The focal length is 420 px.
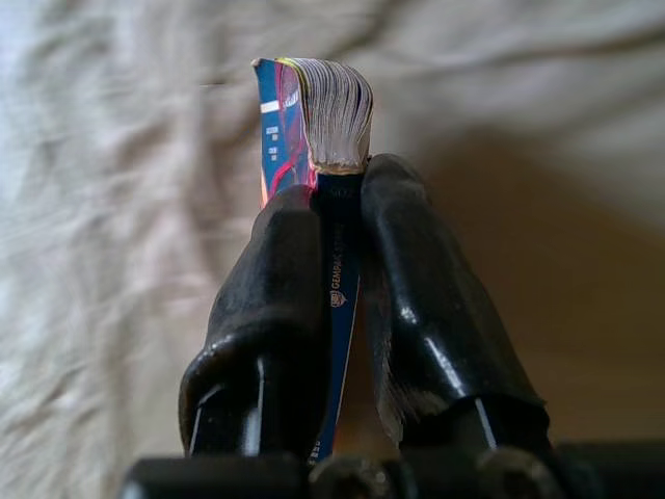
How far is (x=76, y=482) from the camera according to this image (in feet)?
1.342

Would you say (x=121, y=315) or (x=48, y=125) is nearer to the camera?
(x=121, y=315)

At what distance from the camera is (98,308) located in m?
0.393

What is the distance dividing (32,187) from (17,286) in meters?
0.124

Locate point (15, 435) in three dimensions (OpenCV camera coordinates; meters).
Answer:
(-0.374, 0.225, 0.493)

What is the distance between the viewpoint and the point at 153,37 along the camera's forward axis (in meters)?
0.362

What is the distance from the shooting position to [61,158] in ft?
1.470

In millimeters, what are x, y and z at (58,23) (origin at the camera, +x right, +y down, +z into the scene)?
(-304, -250, 463)

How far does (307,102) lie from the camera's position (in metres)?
0.089

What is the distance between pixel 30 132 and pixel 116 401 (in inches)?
13.67

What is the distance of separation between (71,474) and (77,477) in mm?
13

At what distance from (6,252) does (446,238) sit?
0.631 m

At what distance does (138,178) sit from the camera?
13.98 inches

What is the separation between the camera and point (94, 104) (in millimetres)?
416

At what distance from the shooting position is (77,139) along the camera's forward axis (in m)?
0.430

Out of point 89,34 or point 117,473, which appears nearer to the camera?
point 117,473

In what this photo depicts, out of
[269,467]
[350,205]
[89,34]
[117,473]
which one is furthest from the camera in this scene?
[89,34]

